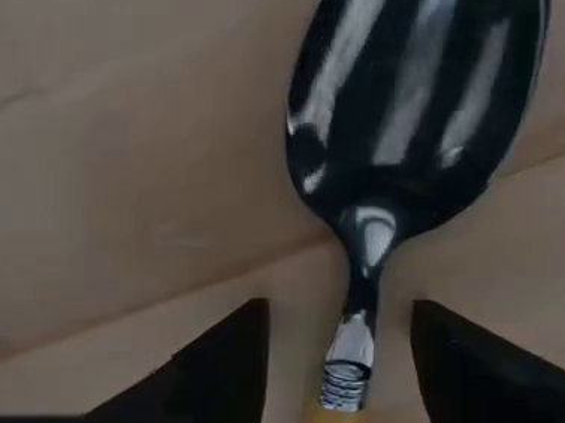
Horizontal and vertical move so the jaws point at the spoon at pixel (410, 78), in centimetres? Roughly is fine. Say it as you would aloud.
Right by one centimetre, up by five centimetres

